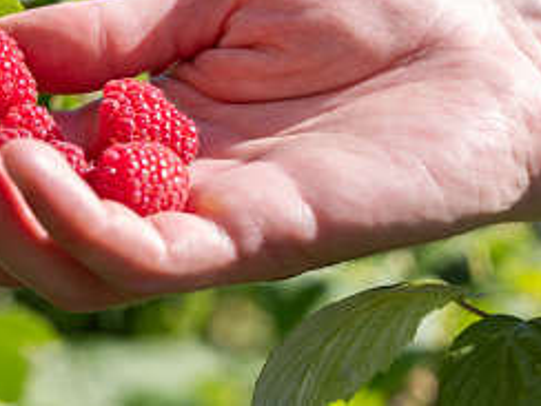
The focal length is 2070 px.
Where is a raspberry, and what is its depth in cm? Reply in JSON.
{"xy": [143, 118], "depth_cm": 45.7}
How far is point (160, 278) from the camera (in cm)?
38.8
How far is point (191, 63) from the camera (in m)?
0.505
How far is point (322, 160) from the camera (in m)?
0.427
